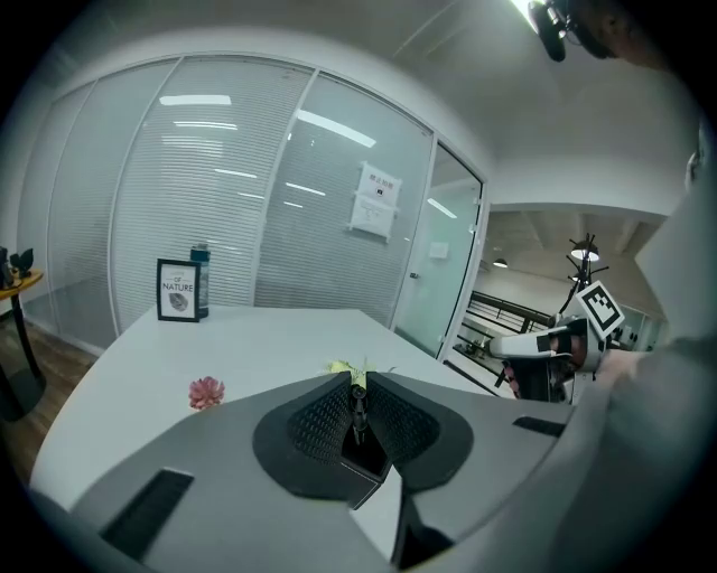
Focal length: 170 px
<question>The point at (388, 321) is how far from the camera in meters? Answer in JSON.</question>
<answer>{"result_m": 1.42}</answer>
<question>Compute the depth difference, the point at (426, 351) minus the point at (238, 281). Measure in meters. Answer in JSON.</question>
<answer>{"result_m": 1.18}</answer>
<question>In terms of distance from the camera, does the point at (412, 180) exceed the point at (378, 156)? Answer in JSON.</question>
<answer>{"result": true}</answer>
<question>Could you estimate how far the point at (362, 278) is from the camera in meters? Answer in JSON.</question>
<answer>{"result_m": 1.22}</answer>
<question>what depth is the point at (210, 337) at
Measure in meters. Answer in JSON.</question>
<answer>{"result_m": 0.39}</answer>
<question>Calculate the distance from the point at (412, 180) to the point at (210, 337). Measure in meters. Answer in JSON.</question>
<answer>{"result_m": 1.57}</answer>
